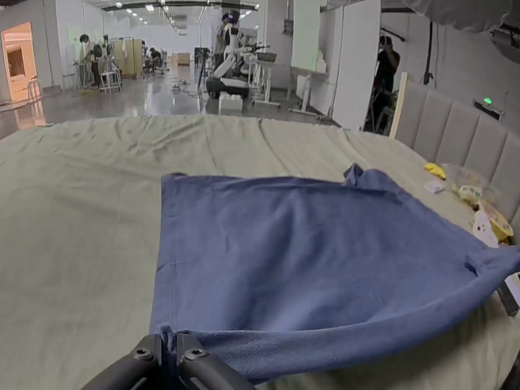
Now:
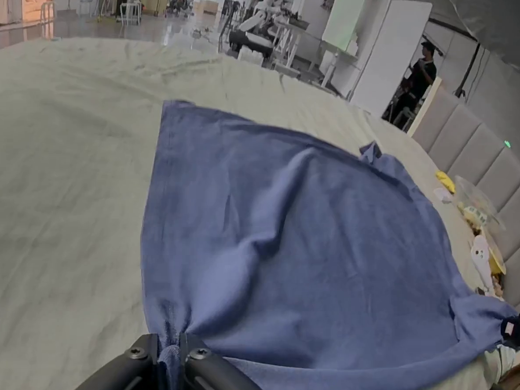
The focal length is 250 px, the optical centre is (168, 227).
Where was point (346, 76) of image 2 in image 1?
[323, 94]
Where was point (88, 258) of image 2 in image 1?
[125, 331]
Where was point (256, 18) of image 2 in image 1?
[227, 63]
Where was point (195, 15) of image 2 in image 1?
[171, 70]
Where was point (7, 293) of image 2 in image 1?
[64, 367]
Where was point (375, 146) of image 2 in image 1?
[356, 166]
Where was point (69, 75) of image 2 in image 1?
[72, 165]
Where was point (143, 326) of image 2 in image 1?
hidden
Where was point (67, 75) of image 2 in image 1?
[70, 165]
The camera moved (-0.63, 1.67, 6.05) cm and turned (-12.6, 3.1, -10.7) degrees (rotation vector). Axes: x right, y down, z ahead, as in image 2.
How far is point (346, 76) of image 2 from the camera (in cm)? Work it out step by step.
Same point in image 1: (323, 94)
Lens distortion: too large to triangulate
Depth ≈ 264.2 cm
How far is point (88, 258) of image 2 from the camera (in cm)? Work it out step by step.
Same point in image 1: (125, 331)
Lens distortion: too large to triangulate
Depth ≈ 20.9 cm
